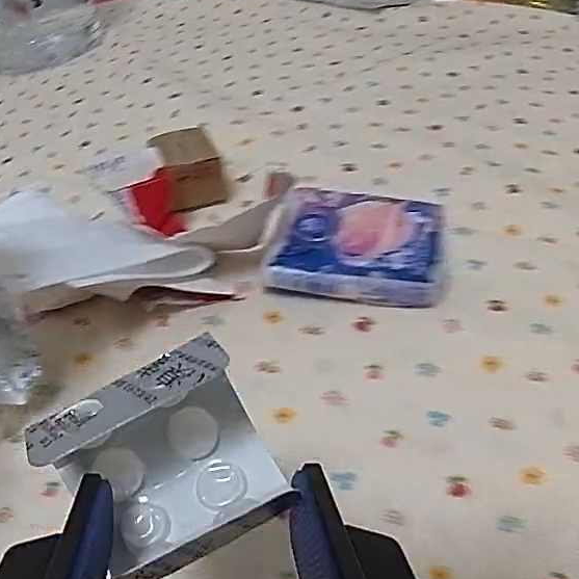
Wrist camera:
Operator: If this image were projected onto a thin screen and watched from in front of the screen, would the blue tissue pack @ <343, 244> appear to the right or left of the white blister pack @ <176, 446>?
Robot: Right
Operator: Suppose someone rolled the blue tissue pack @ <343, 244> directly at the white blister pack @ <176, 446>. Would it head toward the left or right of the photo?
Robot: Left
Operator: With view-space z negative in front of the camera, would the white blister pack @ <176, 446> or the blue tissue pack @ <343, 244> have a z of smaller magnitude? Answer the white blister pack @ <176, 446> or the blue tissue pack @ <343, 244>.
Robot: The white blister pack
Operator: Scrolling through this picture from its lower end, which of the blue tissue pack @ <343, 244> or the white blister pack @ <176, 446> do you come across first?
Robot: The white blister pack
Operator: If the camera focused exactly on the white blister pack @ <176, 446>, would the blue tissue pack @ <343, 244> be blurred because it lies in front of the focus or behind the focus?
Robot: Behind the focus
